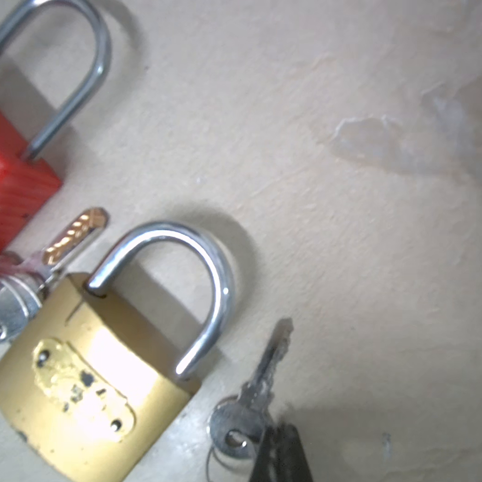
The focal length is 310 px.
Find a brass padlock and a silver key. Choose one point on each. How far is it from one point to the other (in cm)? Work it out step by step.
Brass padlock: pixel (89, 384), depth ≈ 8.2 cm
Silver key: pixel (240, 421), depth ≈ 9.7 cm
Gap across the image ≈ 4.1 cm
Depth gap = 9.7 − 8.2 = 1.5 cm
Straight-line distance = √(gap across the image² + depth gap²) = √(4.1² + 1.5²) = 4.4 cm
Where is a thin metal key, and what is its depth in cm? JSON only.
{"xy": [0, 311], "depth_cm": 9.8}
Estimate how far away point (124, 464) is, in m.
0.087
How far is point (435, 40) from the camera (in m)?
0.089
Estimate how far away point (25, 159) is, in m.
0.086
